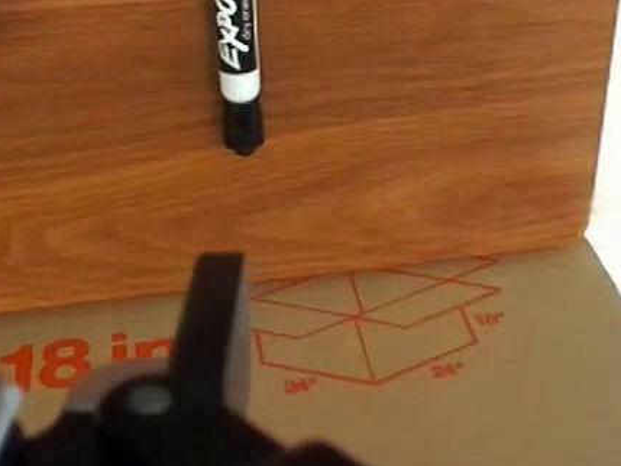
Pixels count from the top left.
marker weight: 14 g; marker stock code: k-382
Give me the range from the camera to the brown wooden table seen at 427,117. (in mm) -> 486
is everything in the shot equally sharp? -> no, the dark gripper part at the bottom is quite blurry compared with the rest.
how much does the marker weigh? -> 14 g
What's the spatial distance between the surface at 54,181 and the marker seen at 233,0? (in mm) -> 120
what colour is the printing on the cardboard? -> it's a reddish orange.
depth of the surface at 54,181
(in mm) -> 475
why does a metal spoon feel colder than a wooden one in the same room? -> metal conducts heat away from your hand faster than wood does.
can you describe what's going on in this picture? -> a dry erase marker lies on a wood-grain surface near the top. below it is a piece of cardboard with red printing, including a drawing of an open box. a blurry dark gripper pokes in from the bottom left.
